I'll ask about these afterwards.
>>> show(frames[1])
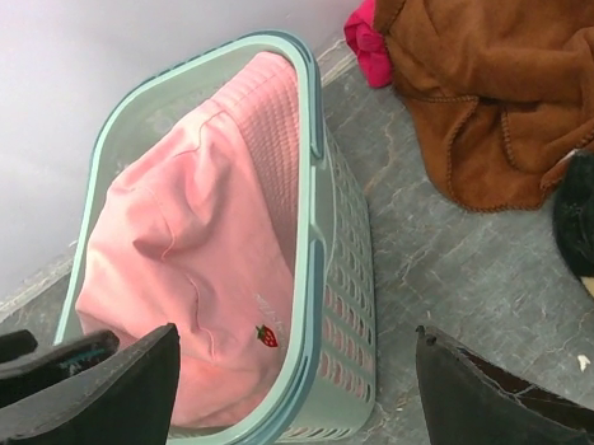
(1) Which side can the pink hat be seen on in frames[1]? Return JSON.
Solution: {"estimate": "left"}
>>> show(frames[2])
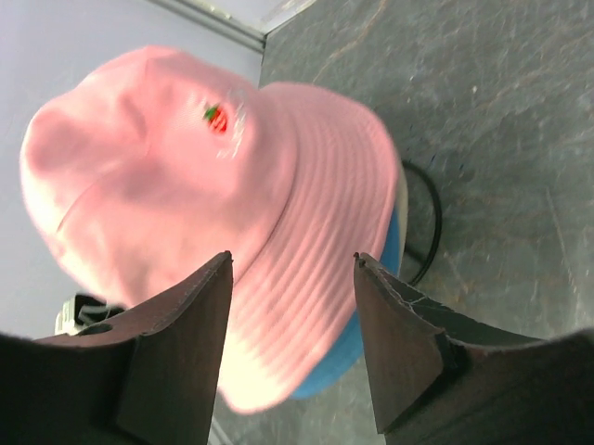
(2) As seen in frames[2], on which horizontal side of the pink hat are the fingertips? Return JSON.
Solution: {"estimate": "right"}
